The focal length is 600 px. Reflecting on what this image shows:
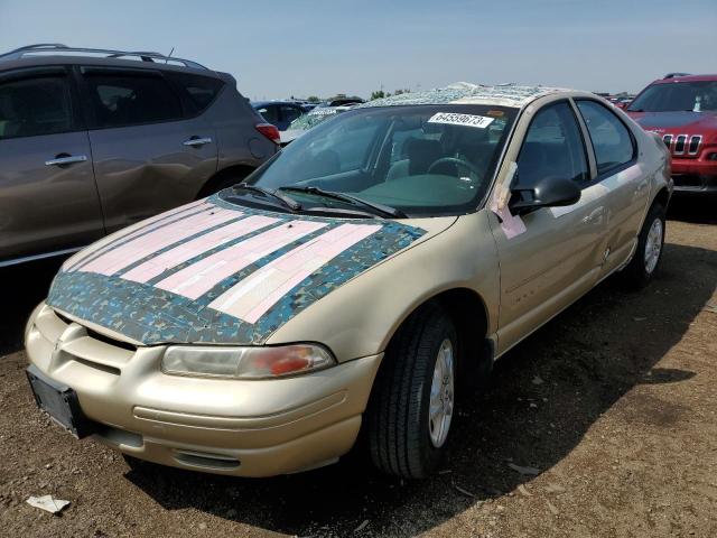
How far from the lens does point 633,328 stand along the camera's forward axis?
152 inches

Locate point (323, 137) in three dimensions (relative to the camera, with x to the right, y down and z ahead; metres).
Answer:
(-0.21, -0.77, 3.49)

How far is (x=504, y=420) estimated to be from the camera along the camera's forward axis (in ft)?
9.24

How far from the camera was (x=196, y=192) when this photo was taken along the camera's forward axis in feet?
15.9

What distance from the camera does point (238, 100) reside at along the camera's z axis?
529cm

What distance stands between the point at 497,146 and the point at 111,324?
1.87m

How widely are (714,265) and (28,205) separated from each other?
215 inches

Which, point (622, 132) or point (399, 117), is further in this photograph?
point (622, 132)

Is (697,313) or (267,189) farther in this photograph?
(697,313)

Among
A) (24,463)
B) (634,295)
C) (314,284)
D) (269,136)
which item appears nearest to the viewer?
(314,284)

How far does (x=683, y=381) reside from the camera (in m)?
3.18

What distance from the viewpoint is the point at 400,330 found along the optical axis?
2.20 m

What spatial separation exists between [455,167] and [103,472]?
2063 millimetres

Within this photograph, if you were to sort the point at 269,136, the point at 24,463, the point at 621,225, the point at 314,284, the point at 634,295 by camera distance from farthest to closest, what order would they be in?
the point at 269,136 → the point at 634,295 → the point at 621,225 → the point at 24,463 → the point at 314,284

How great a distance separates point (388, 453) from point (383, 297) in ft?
1.91

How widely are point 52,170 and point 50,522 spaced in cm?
264

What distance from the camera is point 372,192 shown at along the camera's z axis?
2830 mm

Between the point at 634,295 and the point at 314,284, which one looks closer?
the point at 314,284

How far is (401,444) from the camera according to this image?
2162mm

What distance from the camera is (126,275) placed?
2324mm

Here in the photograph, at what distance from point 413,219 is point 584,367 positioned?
60.7 inches

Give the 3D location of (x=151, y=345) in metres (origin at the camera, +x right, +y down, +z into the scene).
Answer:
(-0.68, 0.25, 1.96)

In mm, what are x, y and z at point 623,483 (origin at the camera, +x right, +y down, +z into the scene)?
(1046, 847, 2363)
